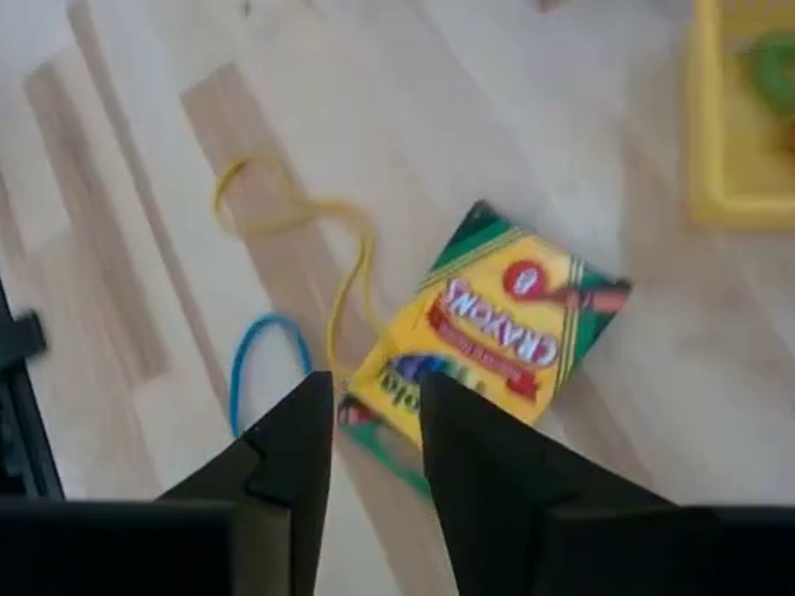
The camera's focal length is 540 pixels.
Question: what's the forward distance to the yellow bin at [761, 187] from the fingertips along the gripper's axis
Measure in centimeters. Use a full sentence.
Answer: To be level with the yellow bin at [761, 187], the gripper must still advance 11.7 cm.

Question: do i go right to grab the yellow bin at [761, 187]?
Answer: Yes

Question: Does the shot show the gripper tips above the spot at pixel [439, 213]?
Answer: No.

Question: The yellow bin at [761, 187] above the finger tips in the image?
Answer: Yes.

